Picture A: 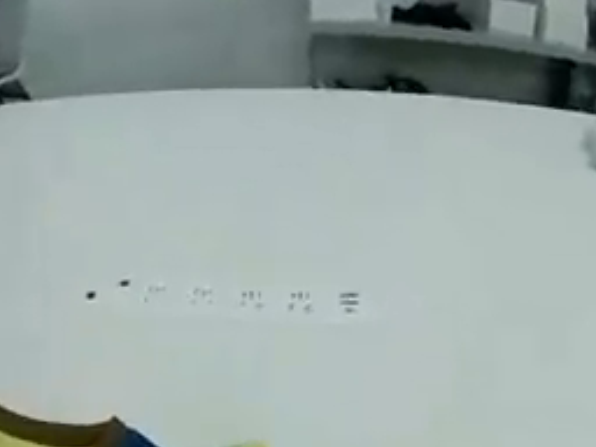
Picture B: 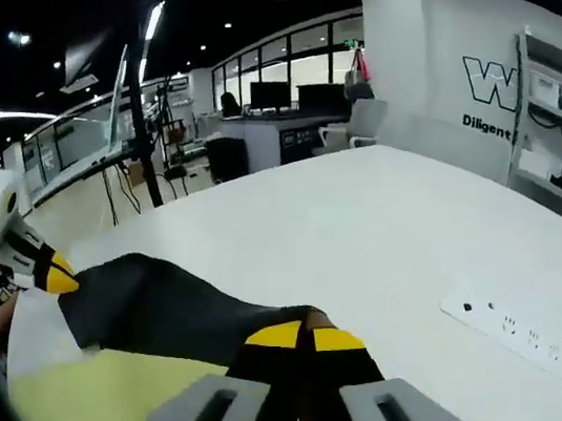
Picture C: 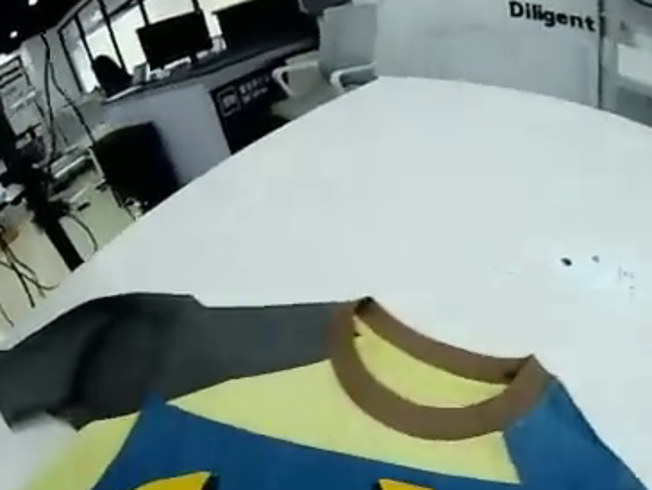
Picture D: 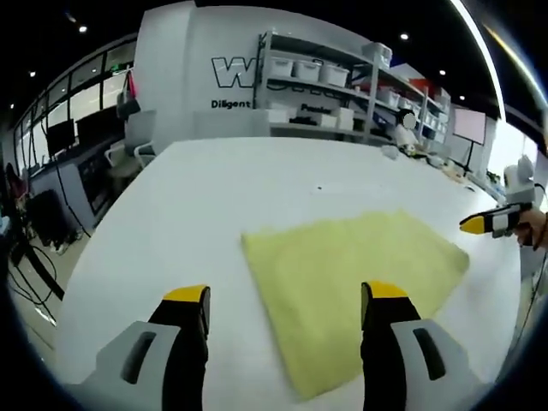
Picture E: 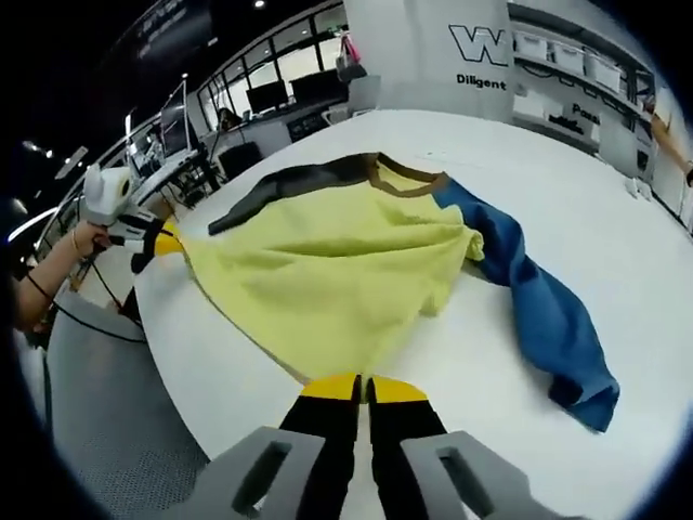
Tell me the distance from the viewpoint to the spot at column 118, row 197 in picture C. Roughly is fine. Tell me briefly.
About 240 cm.
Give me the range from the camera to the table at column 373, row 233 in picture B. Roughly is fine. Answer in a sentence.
Its depth is about 28 cm.
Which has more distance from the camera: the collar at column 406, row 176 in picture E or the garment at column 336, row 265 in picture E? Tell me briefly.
The collar.
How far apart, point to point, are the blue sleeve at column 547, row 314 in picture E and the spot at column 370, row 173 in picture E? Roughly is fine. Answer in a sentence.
I get 32 cm.
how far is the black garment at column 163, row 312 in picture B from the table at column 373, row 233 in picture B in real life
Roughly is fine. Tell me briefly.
26 cm
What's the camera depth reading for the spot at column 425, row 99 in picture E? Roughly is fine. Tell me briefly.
Somewhere near 83 cm.
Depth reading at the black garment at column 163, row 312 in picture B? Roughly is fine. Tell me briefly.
16 cm or so.
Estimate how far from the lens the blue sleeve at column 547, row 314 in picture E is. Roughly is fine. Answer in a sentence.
It's 14 cm away.
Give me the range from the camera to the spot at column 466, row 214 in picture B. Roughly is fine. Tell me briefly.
Looks like 30 cm.
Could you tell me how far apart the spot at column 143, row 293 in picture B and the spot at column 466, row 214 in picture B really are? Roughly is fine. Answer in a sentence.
The distance is about 50 cm.
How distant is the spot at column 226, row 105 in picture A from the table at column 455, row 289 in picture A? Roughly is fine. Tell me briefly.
Looks like 55 cm.
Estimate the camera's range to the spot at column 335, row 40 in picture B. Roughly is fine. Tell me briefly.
Close to 266 cm.
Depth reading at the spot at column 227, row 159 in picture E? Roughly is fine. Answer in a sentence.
Its depth is about 212 cm.
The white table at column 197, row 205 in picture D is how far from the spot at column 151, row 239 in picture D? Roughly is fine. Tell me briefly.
Around 11 cm.
